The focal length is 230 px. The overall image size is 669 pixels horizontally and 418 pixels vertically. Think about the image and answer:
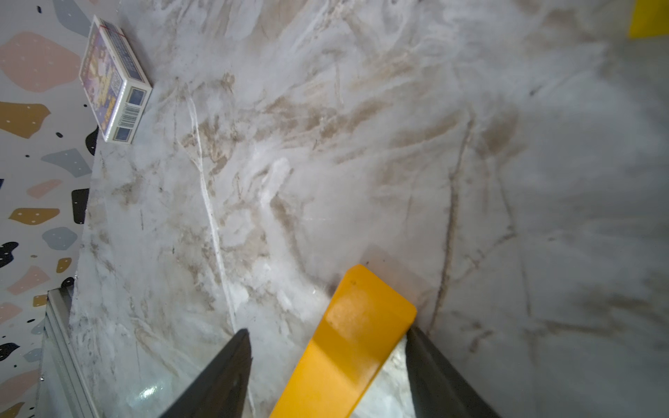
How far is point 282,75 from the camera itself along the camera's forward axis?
126 millimetres

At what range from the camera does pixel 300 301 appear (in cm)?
12.4

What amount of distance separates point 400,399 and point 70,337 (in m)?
0.45

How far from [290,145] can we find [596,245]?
122 millimetres

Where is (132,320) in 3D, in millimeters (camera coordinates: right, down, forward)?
(-190, 101, 225)

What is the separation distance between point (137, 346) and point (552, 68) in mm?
333

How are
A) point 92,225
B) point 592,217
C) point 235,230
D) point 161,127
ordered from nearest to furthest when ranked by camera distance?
point 592,217 < point 235,230 < point 161,127 < point 92,225

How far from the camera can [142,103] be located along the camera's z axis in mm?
197

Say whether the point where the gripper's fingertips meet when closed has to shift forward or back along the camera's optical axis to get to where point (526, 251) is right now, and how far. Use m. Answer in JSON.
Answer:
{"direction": "back", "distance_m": 0.017}

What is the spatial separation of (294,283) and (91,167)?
1.261ft

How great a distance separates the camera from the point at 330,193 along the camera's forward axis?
0.11 meters

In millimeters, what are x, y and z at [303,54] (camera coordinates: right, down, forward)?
(-13, -73, 119)

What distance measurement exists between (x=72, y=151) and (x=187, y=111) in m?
0.27

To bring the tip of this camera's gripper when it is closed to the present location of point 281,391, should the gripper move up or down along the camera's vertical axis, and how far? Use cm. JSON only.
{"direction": "down", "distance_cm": 4.7}

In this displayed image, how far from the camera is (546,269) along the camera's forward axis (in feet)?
0.25

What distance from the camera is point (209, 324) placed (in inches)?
6.46

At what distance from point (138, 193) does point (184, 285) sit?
96 mm

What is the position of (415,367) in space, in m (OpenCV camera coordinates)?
(0.031, 0.054, 0.085)

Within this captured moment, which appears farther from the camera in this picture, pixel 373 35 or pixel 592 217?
pixel 373 35

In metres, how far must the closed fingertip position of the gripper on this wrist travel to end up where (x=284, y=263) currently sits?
0.05

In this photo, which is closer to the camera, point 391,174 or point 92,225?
point 391,174

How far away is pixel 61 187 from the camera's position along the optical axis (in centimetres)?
31.5

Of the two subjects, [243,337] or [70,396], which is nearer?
[243,337]

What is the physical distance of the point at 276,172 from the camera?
130 mm

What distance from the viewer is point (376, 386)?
4.12 inches

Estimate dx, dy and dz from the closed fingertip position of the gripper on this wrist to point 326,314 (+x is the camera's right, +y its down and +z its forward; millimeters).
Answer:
(-2, -9, 2)

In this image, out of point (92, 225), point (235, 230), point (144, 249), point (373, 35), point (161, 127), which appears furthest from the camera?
point (92, 225)
